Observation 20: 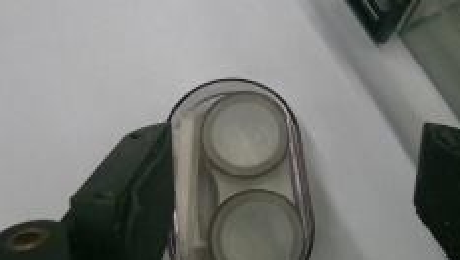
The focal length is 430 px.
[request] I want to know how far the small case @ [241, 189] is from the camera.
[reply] 12.5 centimeters
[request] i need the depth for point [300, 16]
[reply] 15.7 centimeters
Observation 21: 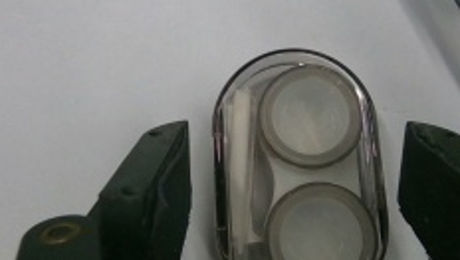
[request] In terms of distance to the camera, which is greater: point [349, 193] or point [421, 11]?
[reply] Point [421, 11]
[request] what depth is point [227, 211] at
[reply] 10.9 centimeters
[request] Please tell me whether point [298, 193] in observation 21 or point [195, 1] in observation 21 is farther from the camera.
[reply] Point [195, 1] in observation 21
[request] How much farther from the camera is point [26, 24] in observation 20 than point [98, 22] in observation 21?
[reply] 2.8 centimeters
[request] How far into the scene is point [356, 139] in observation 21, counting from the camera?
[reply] 10.6 centimeters
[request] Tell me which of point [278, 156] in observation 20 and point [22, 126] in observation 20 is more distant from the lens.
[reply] Point [22, 126] in observation 20
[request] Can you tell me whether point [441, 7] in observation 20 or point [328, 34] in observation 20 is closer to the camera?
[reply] Point [441, 7] in observation 20
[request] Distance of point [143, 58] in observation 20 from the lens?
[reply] 15.6 centimeters
